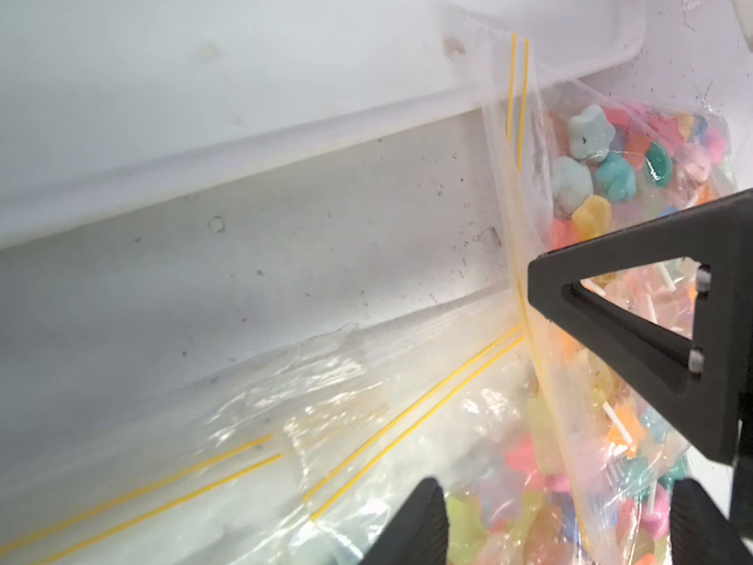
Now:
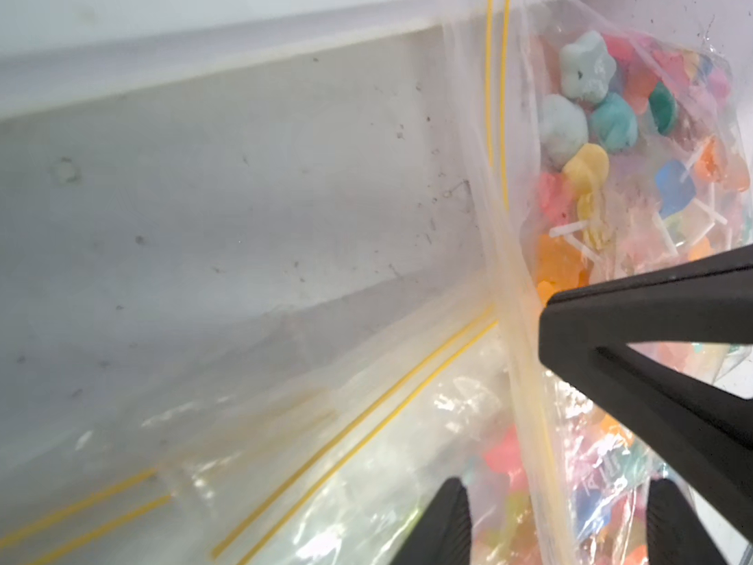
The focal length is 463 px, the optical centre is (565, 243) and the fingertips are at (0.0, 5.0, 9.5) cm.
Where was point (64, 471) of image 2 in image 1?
[203, 434]
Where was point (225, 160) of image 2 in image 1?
[316, 215]
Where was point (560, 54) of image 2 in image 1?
[568, 124]
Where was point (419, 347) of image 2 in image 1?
[452, 359]
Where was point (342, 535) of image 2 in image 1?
[391, 502]
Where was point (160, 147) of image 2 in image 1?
[275, 207]
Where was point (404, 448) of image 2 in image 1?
[439, 441]
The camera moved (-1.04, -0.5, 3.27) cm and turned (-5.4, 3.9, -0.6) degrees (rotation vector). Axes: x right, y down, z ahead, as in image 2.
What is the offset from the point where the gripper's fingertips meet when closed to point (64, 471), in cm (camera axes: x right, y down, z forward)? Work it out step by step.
Same point in image 1: (203, 434)
Lens distortion: small
Corrected for the turn = (203, 434) rotated by (5.4, -3.9, 0.6) degrees = (161, 390)
Disparity in x = 161 − 64 = 97 px
Pixels from centre = 161 − 565 = -404 px
Depth = (focal length × move right − pixels from centre × move ahead) / disparity = (463 × (-1.04) − (-404) × 3.27) / 97 = (-481.52 − (-1321.08)) / 97 = 839.56 / 97 = 8.7 cm
Right of the camera ≈ -9.5 cm
Down from the camera ≈ 4.0 cm
Offset = (right, down, depth) − fingertips = (-9.5, 4.0, 8.7) − (0.0, 5.0, 9.5) = (-9.5, -1.0, -0.8) cm
Is that point where the fingertips would close? no
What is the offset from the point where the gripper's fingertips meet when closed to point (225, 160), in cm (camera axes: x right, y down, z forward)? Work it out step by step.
Same point in image 1: (316, 215)
Lens distortion: small
Corrected for the turn = (316, 215) rotated by (5.4, -3.9, 0.6) degrees = (271, 166)
Disparity in x = 271 − 225 = 46 px
Pixels from centre = 271 − 565 = -294 px
Depth = (focal length × move right − pixels from centre × move ahead) / disparity = (463 × (-1.04) − (-294) × 3.27) / 46 = (-481.52 − (-961.38)) / 46 = 479.86 / 46 = 10.4 cm
Right of the camera = (x − centre x) × depth / focal length = (225 − 565) × 10.4 / 463 = -7.6 cm
Down from the camera = (y − centre y) × depth / focal length = (160 − 243) × 10.4 / 463 = -1.9 cm
Offset = (right, down, depth) − fingertips = (-7.6, -1.9, 10.4) − (0.0, 5.0, 9.5) = (-7.6, -6.9, 0.9) cm
Is that point where the fingertips would close? no
